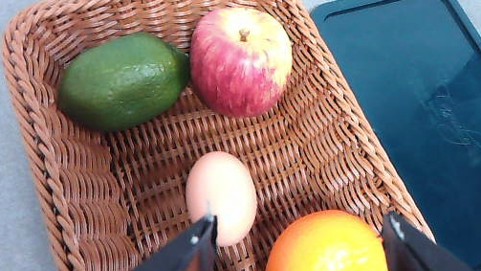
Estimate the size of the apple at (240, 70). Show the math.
Real span: about 7.5 cm
Opposite edges: (240, 8), (240, 116)
Apparent span = 116 - 8 = 108 px
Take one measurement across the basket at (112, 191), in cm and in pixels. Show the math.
Real span: about 19.8 cm
Opposite edges: (37, 193), (359, 107)
Apparent span = sqrt((359 - 37)^2 + (193 - 107)^2) = 333 px
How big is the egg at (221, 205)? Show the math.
Real span: about 5.9 cm
Opposite edges: (221, 151), (221, 245)
Apparent span = 245 - 151 = 94 px
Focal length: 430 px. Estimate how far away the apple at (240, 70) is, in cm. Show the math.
Depth = focal length * real span / apparent span = 430 * 7.5 / 108 = 29.9 cm
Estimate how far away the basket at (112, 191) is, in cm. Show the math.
Depth = focal length * real span / apparent span = 430 * 19.8 / 333 = 25.6 cm
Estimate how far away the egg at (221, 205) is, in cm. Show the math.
Depth = focal length * real span / apparent span = 430 * 5.9 / 94 = 27.0 cm
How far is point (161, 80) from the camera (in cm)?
28.6
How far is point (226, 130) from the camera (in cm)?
32.8
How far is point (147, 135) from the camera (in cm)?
31.4
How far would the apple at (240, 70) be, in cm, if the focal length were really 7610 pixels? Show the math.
Depth = focal length * real span / apparent span = 7610 * 7.5 / 108 = 528.5 cm
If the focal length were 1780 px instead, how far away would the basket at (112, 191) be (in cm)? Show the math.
Depth = focal length * real span / apparent span = 1780 * 19.8 / 333 = 105.8 cm
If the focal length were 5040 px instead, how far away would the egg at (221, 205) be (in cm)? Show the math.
Depth = focal length * real span / apparent span = 5040 * 5.9 / 94 = 316.3 cm
